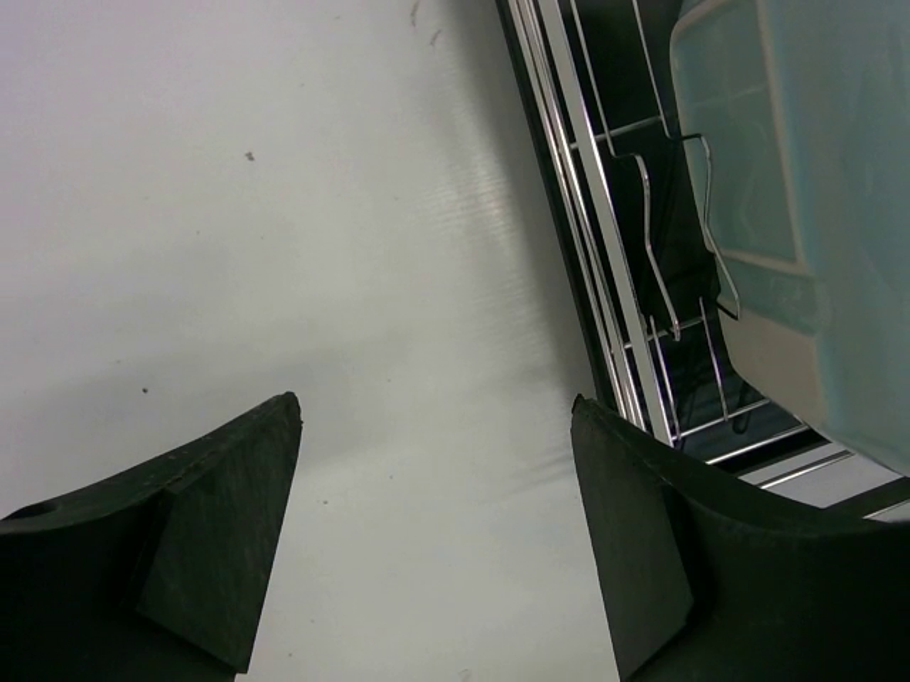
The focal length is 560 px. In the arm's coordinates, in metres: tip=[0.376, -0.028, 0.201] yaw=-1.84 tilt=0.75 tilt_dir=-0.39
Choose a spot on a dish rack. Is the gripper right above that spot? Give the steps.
Dish rack: pixel (589, 57)
Where the gripper would land: (413, 331)
Gap right in the image ≈ 0.086 m
Gap up in the image ≈ 0.139 m
Image right, in the arm's axes = (cos(yaw), sin(yaw)) = (cos(-1.84), sin(-1.84)) = (-0.266, -0.964)
Image up, in the arm's axes = (-sin(yaw), cos(yaw)) = (0.964, -0.266)
Move = gap right × image right + gap up × image up = 0.086 × (-0.266, -0.964) + 0.139 × (0.964, -0.266) = (0.111, -0.120) m
Goal = tip + move = (0.376, -0.028) + (0.111, -0.120) = (0.487, -0.148) m
Length of the move = √(0.111² + (-0.120)²) = 0.163 m
Lined up (within 0.02 m)? 0.163 ≥ 0.02, so no
